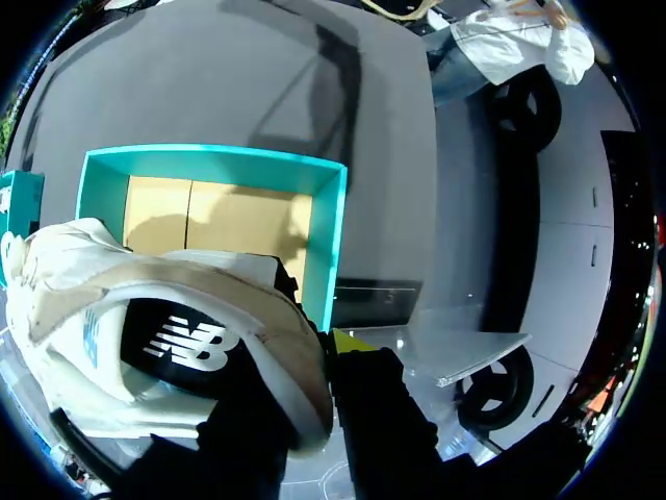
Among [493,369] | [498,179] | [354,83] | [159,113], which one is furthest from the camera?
[498,179]

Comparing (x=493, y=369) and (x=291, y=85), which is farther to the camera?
(x=493, y=369)

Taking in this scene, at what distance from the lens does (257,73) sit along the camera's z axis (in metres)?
0.32

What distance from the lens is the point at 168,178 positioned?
0.30 metres

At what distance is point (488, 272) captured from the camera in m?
1.68

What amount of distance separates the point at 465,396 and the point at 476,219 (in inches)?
72.13

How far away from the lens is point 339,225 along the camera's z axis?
0.25 metres

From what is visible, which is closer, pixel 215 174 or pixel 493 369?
pixel 215 174

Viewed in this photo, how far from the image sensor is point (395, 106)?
0.41 m

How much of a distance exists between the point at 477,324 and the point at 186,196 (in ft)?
7.85

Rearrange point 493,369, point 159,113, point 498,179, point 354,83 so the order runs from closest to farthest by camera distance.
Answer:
1. point 159,113
2. point 354,83
3. point 493,369
4. point 498,179

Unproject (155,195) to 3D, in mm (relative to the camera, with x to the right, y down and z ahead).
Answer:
(-300, -95, 293)

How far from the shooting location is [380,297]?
44.0 cm

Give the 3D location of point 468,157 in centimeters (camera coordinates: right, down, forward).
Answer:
(123.1, -79.2, 149.2)

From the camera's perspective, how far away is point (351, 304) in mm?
423

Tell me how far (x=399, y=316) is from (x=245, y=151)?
43.7cm

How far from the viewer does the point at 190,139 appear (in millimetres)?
304

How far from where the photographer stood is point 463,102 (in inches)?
57.30

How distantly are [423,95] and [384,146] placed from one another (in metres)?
0.23

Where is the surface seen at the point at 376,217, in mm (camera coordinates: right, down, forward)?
(97, -63, 419)

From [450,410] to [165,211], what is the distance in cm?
304.0

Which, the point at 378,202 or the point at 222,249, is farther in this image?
the point at 378,202

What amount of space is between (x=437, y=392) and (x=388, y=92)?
7.840ft
